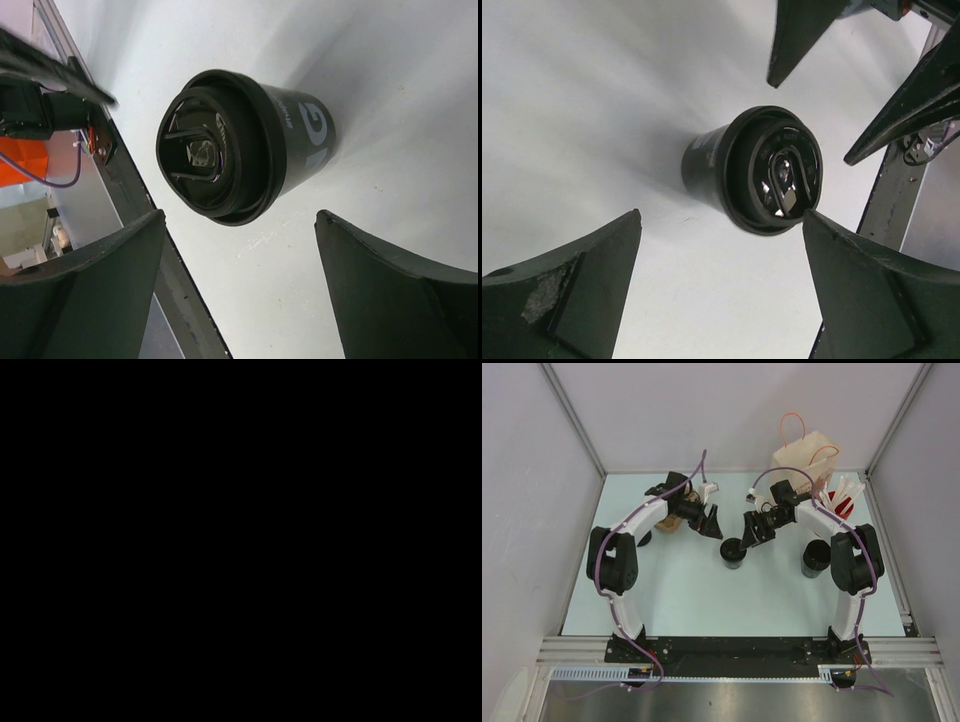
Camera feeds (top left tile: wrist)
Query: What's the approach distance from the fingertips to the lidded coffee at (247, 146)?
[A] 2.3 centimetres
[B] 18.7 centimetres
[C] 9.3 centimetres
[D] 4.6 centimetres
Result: [A] 2.3 centimetres
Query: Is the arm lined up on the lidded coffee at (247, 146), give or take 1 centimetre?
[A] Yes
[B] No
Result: [B] No
